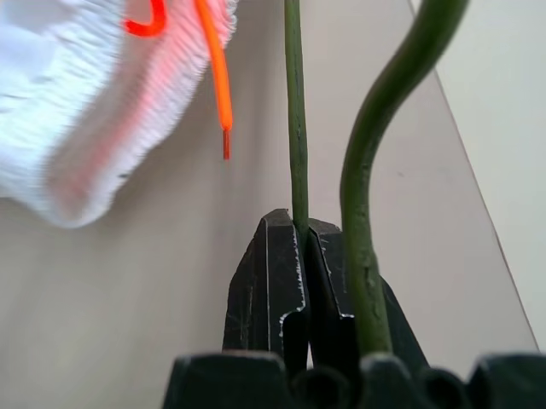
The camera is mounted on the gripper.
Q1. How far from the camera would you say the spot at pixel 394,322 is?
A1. 5.8cm.

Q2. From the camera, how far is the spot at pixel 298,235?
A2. 7.5cm.

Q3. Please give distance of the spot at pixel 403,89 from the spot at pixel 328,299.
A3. 4.1cm.

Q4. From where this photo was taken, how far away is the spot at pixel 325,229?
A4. 7.5cm.

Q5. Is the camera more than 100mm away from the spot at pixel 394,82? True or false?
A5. False.

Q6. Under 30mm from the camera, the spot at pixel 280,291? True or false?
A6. False.

